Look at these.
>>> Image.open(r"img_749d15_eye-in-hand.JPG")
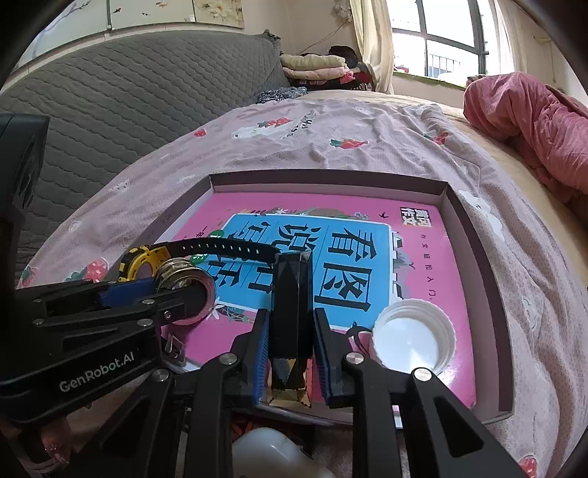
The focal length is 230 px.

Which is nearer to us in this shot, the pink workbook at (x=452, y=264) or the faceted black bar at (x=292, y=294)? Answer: faceted black bar
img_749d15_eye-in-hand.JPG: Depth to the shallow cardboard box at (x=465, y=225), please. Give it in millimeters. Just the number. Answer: 152
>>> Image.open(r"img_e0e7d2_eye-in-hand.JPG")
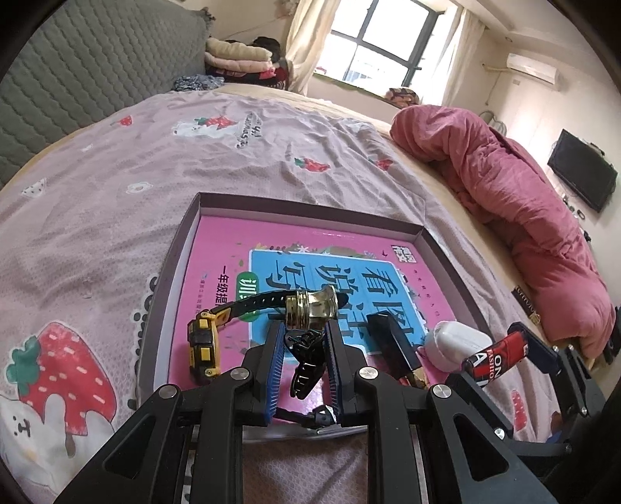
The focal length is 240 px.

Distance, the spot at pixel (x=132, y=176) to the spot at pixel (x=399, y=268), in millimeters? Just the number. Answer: 383
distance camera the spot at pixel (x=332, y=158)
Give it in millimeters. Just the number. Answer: 475
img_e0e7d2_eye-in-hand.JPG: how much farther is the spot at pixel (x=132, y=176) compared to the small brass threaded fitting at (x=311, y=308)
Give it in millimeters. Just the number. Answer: 99
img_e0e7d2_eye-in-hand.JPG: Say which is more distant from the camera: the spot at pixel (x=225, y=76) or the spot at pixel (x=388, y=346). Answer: spot at pixel (x=225, y=76)
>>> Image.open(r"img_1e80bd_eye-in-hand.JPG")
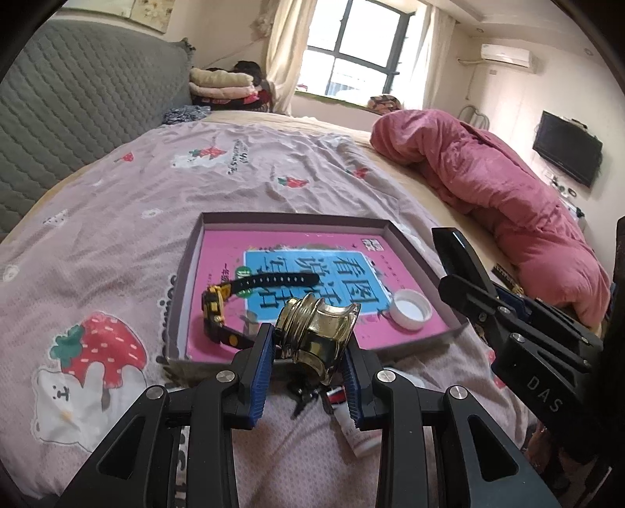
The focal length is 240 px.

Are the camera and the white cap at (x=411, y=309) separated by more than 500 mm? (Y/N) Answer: N
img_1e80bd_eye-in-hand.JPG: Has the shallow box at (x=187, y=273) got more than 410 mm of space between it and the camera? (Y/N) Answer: N
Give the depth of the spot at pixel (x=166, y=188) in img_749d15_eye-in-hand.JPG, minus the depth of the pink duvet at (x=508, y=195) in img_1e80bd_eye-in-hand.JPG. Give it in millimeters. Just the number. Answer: -96
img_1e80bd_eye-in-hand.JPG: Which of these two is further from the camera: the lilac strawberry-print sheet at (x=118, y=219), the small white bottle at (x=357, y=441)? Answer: lilac strawberry-print sheet
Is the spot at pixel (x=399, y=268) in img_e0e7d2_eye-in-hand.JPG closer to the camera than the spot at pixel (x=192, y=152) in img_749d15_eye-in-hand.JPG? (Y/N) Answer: Y
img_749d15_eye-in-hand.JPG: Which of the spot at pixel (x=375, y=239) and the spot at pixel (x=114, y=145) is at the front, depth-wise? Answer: spot at pixel (x=375, y=239)
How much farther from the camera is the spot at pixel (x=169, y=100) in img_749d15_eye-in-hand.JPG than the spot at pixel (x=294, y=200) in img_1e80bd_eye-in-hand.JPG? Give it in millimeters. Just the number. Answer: 163
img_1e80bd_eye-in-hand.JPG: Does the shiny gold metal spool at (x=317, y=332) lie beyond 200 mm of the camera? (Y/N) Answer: N
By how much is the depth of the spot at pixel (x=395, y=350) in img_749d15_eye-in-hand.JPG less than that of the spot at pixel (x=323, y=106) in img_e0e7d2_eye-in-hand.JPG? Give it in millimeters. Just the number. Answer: 1059
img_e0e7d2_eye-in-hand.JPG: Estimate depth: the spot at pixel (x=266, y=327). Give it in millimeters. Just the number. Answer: 176
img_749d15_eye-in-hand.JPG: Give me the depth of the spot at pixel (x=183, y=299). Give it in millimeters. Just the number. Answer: 120
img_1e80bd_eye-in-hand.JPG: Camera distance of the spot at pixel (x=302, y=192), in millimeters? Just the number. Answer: 480
